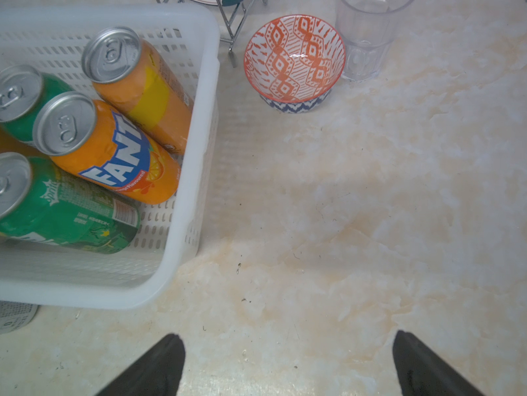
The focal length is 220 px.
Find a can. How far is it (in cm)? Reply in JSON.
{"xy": [38, 204], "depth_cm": 16.6}
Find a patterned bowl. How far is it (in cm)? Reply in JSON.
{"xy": [294, 51], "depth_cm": 29.0}
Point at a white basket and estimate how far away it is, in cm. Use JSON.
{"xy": [60, 26], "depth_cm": 24.3}
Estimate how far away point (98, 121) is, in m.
0.173
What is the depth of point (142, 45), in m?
0.186
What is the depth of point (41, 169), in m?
0.171
